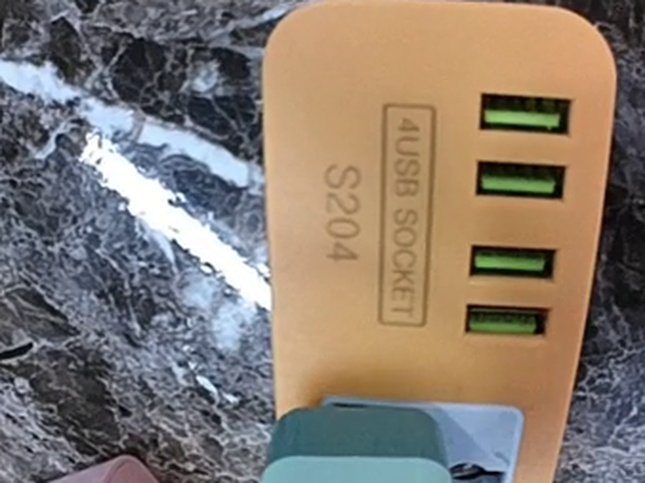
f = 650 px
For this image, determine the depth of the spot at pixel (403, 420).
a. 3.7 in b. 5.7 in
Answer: a
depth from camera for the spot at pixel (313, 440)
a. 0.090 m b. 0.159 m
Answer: a
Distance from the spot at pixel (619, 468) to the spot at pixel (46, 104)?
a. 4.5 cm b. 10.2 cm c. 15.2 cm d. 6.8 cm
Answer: c
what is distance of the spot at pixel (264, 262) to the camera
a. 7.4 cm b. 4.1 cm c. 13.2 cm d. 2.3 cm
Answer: c
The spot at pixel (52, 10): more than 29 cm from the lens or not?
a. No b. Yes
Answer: a
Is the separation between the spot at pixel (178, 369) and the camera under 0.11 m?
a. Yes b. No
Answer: b
